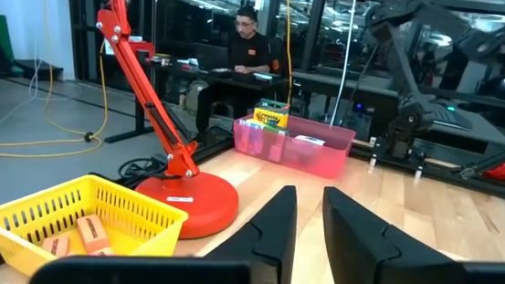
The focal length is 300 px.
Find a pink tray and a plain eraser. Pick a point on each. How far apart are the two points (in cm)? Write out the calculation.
Pink tray: pixel (319, 159), depth ≈ 60.6 cm
Plain eraser: pixel (91, 231), depth ≈ 33.4 cm
Difference in the image plane ≈ 30.3 cm
Depth difference = 60.6 - 33.4 = 27.2 cm
Distance = sqrt(difference in the image plane^2 + depth difference^2) = sqrt(30.3^2 + 27.2^2) = 40.7 cm
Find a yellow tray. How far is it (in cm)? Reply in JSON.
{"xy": [142, 222], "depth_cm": 34.4}
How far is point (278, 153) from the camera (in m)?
0.635
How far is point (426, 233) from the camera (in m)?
0.469
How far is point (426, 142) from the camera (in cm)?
102.8
